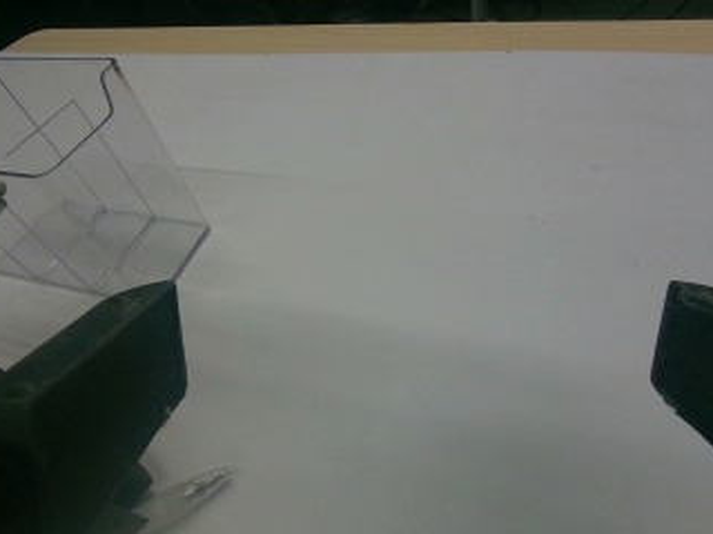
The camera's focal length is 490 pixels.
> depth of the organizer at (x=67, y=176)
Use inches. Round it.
8
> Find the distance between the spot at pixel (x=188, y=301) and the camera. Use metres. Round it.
0.25
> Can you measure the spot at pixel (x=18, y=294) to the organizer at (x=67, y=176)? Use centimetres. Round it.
12
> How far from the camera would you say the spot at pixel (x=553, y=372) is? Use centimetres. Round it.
19
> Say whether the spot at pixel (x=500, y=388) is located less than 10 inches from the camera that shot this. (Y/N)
Y
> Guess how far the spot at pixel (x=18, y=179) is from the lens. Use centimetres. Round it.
19
